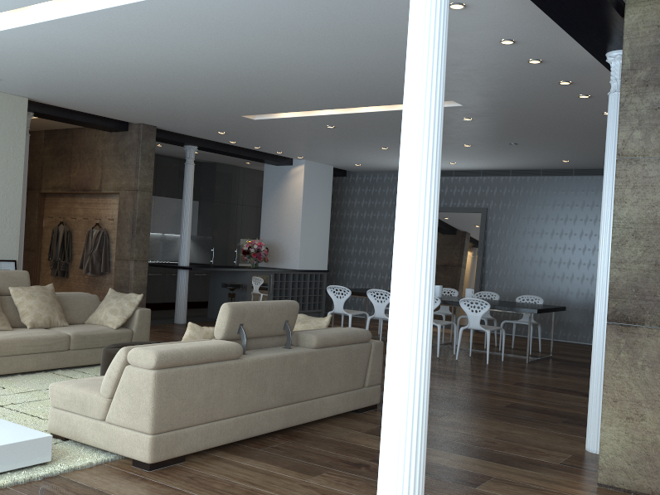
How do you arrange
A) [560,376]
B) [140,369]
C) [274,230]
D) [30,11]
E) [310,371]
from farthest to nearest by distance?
1. [274,230]
2. [560,376]
3. [30,11]
4. [310,371]
5. [140,369]

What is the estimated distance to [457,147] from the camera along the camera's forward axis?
36.1 feet

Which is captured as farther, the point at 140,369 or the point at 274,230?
the point at 274,230

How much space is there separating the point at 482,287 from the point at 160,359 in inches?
395

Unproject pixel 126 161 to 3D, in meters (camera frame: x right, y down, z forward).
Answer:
(-2.96, -1.26, 10.76)

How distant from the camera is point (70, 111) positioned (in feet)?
32.7

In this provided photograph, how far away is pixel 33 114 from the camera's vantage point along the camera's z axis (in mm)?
9666

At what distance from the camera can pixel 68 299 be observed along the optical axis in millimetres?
7908

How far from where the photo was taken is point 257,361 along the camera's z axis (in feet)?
16.3

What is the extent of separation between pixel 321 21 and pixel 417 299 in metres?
3.14

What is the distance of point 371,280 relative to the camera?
15.0 meters

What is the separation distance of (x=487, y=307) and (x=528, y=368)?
918 millimetres

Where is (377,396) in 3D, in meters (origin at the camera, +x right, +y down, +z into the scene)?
(0.41, 1.28, 6.28)

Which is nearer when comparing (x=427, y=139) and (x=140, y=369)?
(x=427, y=139)

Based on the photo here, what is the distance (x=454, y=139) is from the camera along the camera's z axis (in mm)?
10328

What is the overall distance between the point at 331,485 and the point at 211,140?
28.8 ft

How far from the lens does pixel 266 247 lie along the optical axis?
524 inches

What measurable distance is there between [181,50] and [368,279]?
9.13 meters

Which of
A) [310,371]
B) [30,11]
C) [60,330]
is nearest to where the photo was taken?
[310,371]

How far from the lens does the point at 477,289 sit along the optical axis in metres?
13.4

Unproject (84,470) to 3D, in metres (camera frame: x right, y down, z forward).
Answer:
(-1.41, 1.28, 4.23)

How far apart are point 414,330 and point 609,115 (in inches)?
129
